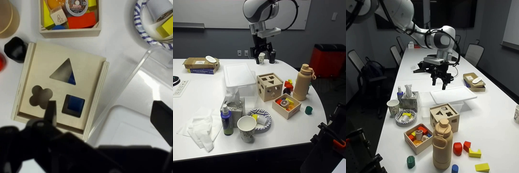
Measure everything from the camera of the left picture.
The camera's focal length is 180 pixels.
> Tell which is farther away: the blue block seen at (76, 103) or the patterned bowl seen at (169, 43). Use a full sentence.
From the camera's viewpoint, the farther of the blue block seen at (76, 103) and the patterned bowl seen at (169, 43) is the patterned bowl.
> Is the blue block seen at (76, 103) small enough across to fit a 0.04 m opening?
yep
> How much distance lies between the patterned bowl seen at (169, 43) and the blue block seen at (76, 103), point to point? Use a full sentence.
Measured point to point, the patterned bowl seen at (169, 43) and the blue block seen at (76, 103) are 25.7 cm apart.
